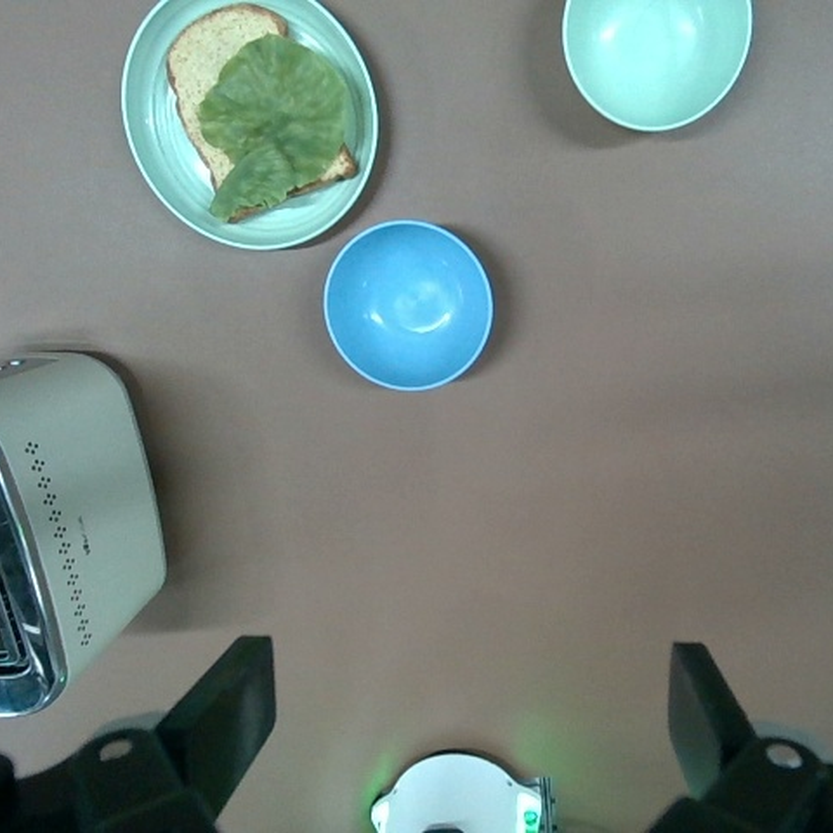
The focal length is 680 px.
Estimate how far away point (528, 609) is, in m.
0.676
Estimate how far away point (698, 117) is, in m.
0.497
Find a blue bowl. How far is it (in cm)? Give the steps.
Pixel: (408, 304)
Edge pixels: (323, 305), (491, 305)
Span in the image = 491 − 323 = 168 px
Actual span ≈ 13.6 cm
Depth = focal length × actual span ÷ span in the image = 680 × 13.6 ÷ 168 = 55.0 cm
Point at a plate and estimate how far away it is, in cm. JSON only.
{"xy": [165, 155], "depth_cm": 54.2}
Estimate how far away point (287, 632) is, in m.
0.685
